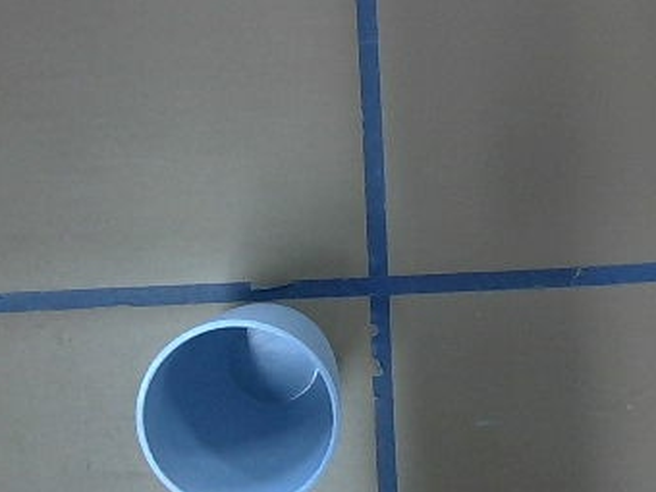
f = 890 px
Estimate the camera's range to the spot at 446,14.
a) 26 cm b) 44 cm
b
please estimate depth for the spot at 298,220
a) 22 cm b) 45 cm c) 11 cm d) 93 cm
b
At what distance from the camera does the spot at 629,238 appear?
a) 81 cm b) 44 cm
b
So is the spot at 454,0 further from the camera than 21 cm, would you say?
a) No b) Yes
b
